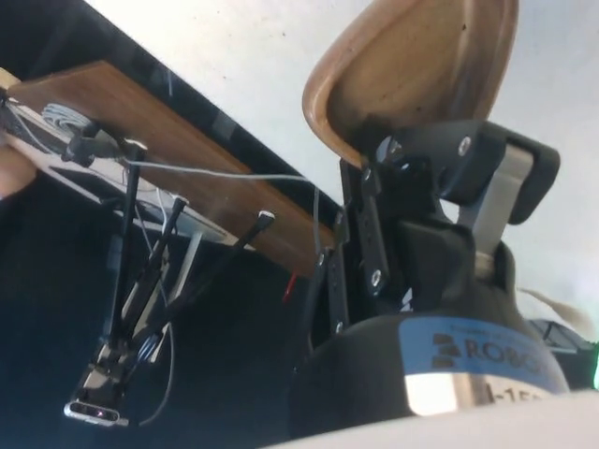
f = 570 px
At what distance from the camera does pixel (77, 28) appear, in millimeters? about 785 mm
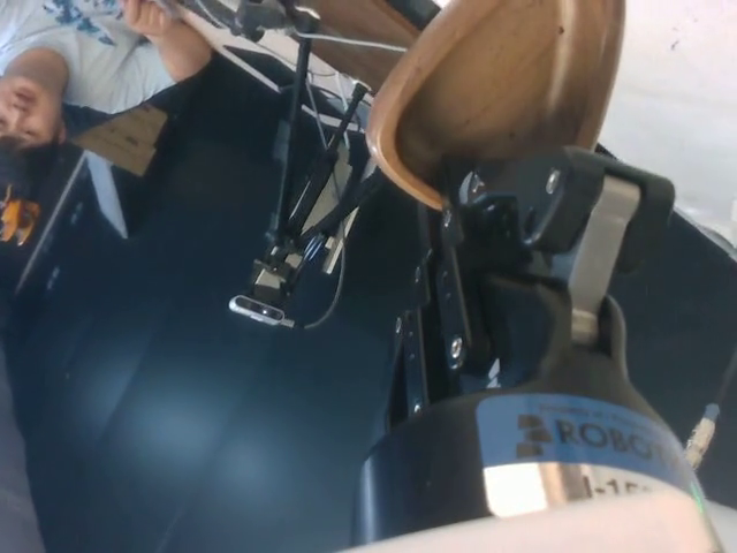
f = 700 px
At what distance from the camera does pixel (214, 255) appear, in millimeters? about 2453 mm
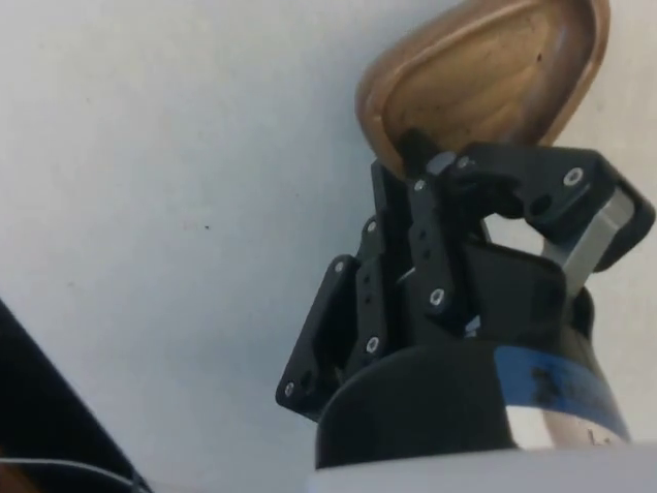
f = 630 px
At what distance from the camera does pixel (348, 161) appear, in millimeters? about 321 mm
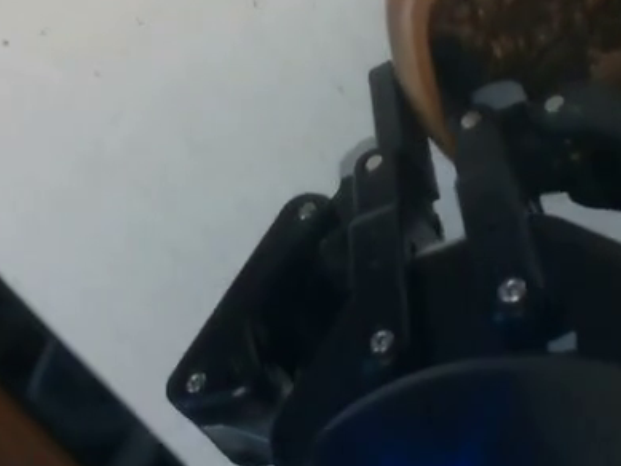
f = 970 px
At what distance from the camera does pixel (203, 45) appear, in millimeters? about 469 mm
